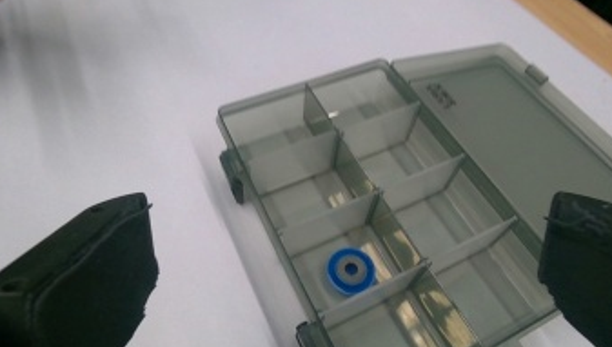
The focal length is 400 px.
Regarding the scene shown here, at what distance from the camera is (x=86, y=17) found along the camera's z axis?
1.207ft

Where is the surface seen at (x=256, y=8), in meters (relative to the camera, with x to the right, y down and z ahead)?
(-0.048, -0.163, 0.391)

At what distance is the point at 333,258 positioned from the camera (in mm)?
238

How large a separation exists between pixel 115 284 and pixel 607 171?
0.34m

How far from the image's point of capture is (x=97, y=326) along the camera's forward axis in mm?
68

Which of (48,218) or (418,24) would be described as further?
(418,24)

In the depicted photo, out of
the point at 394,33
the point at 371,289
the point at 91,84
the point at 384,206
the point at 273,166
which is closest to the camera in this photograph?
the point at 371,289

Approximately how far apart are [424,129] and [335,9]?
18.2 centimetres

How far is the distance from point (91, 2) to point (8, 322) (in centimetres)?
40.9

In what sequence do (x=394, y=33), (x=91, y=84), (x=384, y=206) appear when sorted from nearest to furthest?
(x=384, y=206) → (x=91, y=84) → (x=394, y=33)

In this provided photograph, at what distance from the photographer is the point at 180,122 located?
304mm

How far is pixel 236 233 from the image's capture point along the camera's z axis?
0.26 meters

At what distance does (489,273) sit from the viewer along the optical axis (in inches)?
9.69

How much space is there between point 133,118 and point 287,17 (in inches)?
7.02

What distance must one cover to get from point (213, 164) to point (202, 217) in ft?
0.14

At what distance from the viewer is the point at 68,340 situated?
0.199ft

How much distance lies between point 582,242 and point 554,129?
0.28 meters

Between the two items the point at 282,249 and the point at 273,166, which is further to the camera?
the point at 273,166

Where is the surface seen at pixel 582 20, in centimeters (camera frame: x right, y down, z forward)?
(30.3, -16.7, 42.9)

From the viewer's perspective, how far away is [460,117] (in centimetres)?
30.8

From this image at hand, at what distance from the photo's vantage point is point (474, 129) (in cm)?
30.6

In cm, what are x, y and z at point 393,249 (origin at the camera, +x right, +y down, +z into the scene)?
(5.3, 4.6, 23.7)

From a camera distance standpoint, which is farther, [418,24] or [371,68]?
[418,24]
